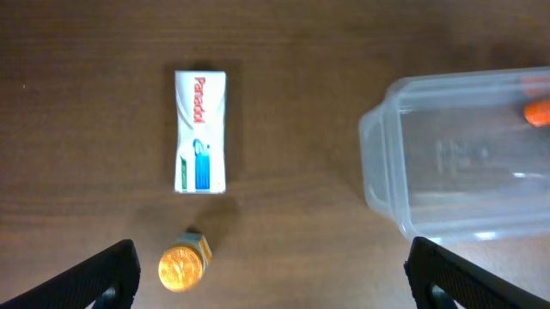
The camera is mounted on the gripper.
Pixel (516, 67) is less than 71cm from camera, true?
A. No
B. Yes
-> B
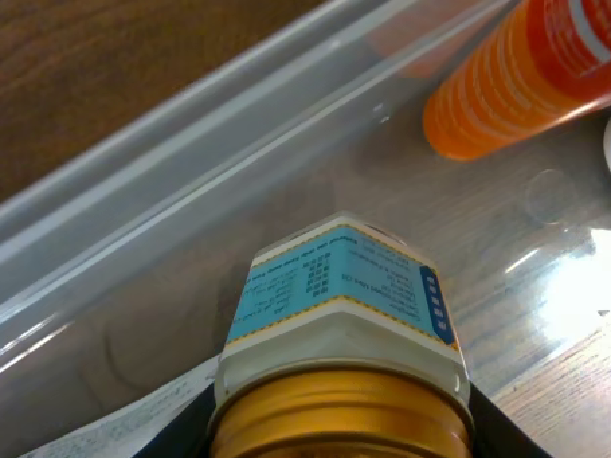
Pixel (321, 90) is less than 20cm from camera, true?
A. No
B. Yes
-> B
